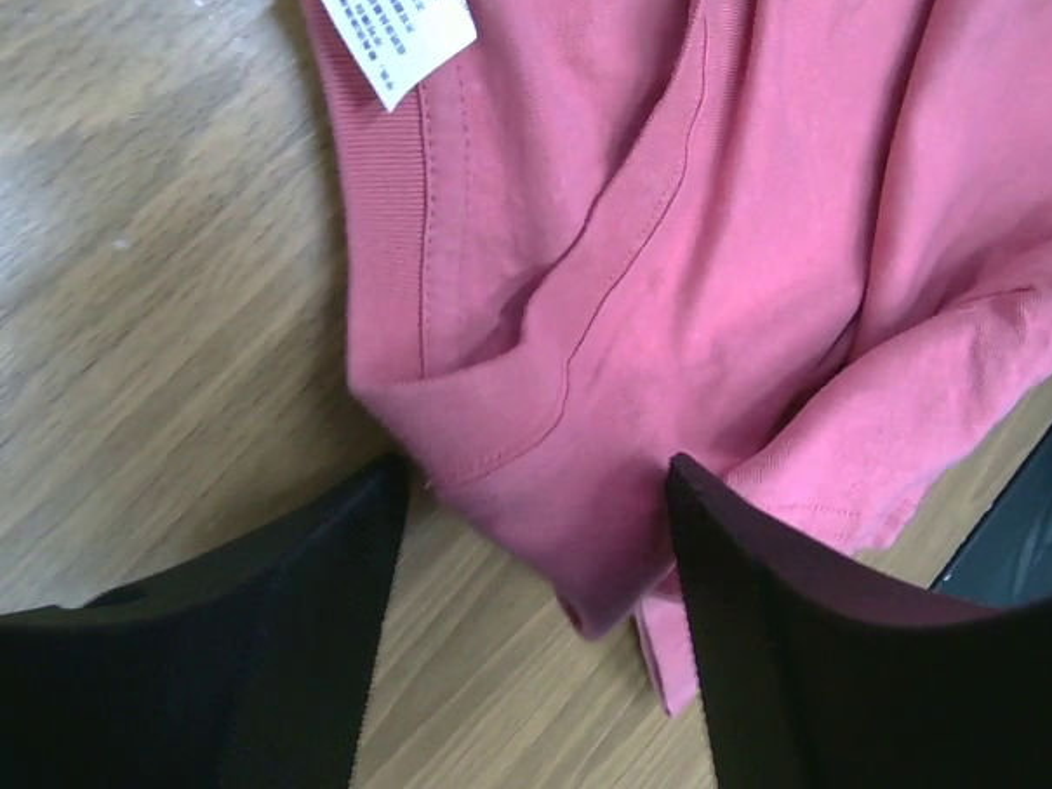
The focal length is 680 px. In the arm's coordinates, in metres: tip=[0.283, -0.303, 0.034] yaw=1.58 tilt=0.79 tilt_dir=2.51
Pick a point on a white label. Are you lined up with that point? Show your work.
White label: pixel (395, 7)
Where the gripper would land, going straight down: (531, 465)
Offset right in the image: about -0.025 m
Offset up in the image: about 0.087 m
Image right, in the arm's axes = (cos(yaw), sin(yaw)) = (cos(1.58), sin(1.58)) = (-0.009, 1.000)
Image up, in the arm's axes = (-sin(yaw), cos(yaw)) = (-1.000, -0.009)
Move = offset right * image right + offset up * image up = -0.025 * (-0.009, 1.000) + 0.087 * (-1.000, -0.009) = (-0.087, -0.026) m
Goal = tip + move = (0.283, -0.303) + (-0.087, -0.026) = (0.196, -0.329) m
Length of the move = sqrt((-0.087)^2 + (-0.026)^2) = 0.091 m
Lined up (within 0.02 m)? 0.091 >= 0.02, so no
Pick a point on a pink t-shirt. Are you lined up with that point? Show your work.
Pink t-shirt: pixel (762, 216)
Where the gripper would land, going straight down: (531, 465)
Offset right in the image: about 0.070 m
Offset up in the image: about 0.051 m
Image right, in the arm's axes = (cos(yaw), sin(yaw)) = (cos(1.58), sin(1.58)) = (-0.009, 1.000)
Image up, in the arm's axes = (-sin(yaw), cos(yaw)) = (-1.000, -0.009)
Move = offset right * image right + offset up * image up = 0.070 * (-0.009, 1.000) + 0.051 * (-1.000, -0.009) = (-0.052, 0.070) m
Goal = tip + move = (0.283, -0.303) + (-0.052, 0.070) = (0.231, -0.233) m
Length of the move = sqrt((-0.052)^2 + 0.070^2) = 0.087 m
Lined up (within 0.02 m)? 0.087 >= 0.02, so no
